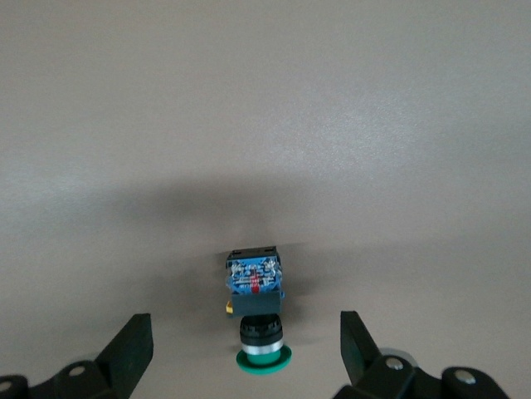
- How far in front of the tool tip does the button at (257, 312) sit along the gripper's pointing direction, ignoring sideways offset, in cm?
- 3.9 cm
